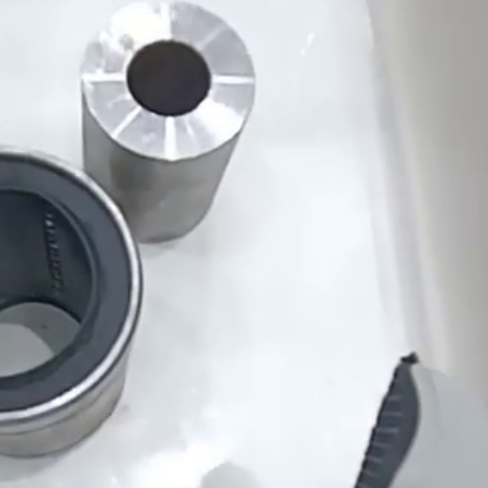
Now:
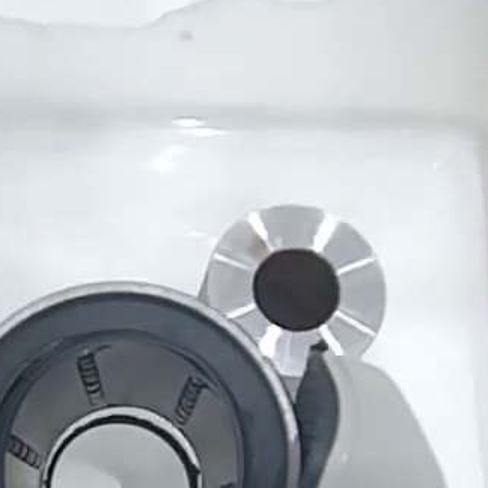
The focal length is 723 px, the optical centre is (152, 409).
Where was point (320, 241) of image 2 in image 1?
[186, 31]
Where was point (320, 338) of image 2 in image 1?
[196, 122]
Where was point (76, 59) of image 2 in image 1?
out of view
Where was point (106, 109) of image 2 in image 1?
out of view
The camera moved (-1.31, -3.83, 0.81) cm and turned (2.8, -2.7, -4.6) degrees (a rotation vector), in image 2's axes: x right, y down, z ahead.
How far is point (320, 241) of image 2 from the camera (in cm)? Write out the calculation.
In image 1: (186, 31)
Lens distortion: too large to triangulate
Depth ≈ 15.1 cm
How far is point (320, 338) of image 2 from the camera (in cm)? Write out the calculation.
In image 1: (196, 122)
Lens distortion: small
Corrected for the turn = (196, 122) rotated by (-2.8, 2.7, 4.6) degrees = (250, 167)
Shift in y = 167 - 338 = -171 px
Pixels from centre = 167 - 409 = -242 px
Depth = (focal length * move down - pixels from centre * move ahead) / shift = (723 * (-3.83) - (-242) * 0.81) / (-171) = (-2769.09 - (-196.02)) / (-171) = -2573.07 / (-171) = 15.0 cm
